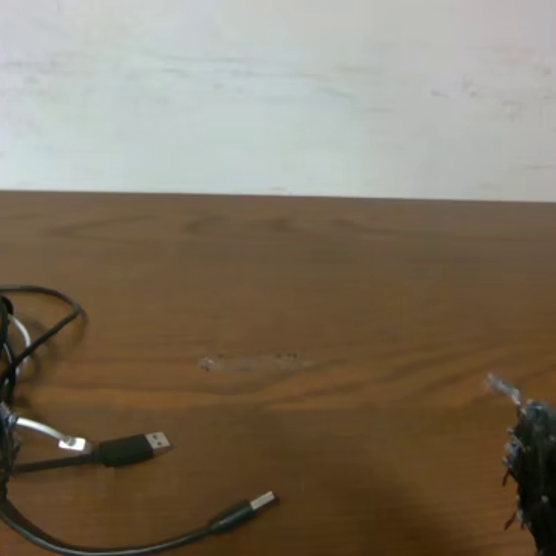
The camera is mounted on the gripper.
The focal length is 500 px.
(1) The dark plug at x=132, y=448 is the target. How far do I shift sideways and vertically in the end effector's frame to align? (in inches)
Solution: Left 2.7 inches; down 5.5 inches
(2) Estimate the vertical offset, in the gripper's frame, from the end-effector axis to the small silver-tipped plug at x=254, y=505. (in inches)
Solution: Down 5.8 inches
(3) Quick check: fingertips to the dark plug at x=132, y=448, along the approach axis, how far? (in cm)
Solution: ~14.8 centimeters
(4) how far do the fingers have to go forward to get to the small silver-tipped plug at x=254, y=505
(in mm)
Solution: ~116 millimeters
